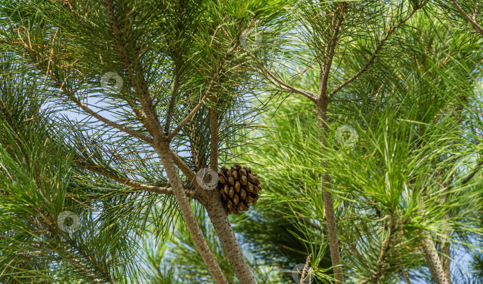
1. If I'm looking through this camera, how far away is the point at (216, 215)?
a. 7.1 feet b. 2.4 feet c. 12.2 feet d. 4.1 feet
d
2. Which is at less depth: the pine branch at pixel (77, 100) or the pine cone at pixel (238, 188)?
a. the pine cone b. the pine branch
b
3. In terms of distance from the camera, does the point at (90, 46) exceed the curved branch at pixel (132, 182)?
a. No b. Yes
a
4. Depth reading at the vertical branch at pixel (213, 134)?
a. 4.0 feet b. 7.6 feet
a
